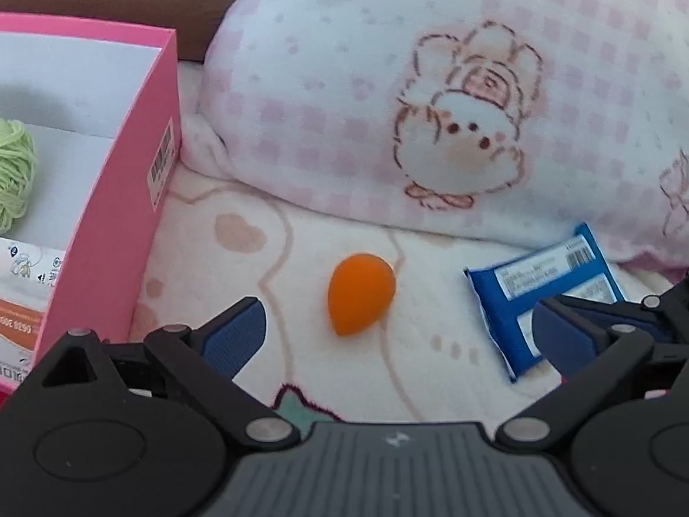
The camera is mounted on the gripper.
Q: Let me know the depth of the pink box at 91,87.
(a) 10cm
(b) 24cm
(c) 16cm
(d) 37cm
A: b
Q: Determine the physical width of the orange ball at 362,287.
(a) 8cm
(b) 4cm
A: b
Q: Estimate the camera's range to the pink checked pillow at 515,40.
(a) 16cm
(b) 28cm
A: b
